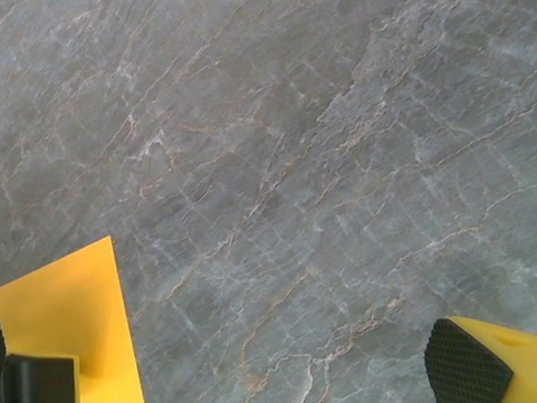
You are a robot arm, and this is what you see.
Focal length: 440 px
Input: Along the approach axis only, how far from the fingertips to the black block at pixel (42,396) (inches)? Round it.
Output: 4 in from the fingertips.
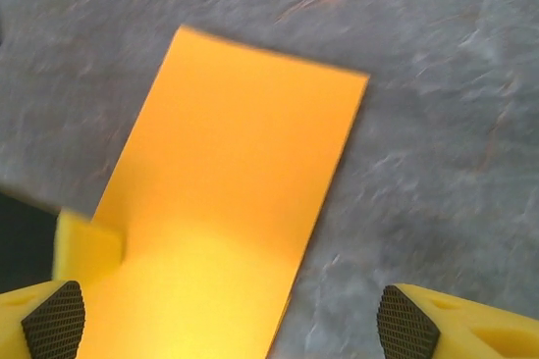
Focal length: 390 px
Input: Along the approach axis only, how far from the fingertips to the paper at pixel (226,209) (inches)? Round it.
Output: 3 in from the fingertips.
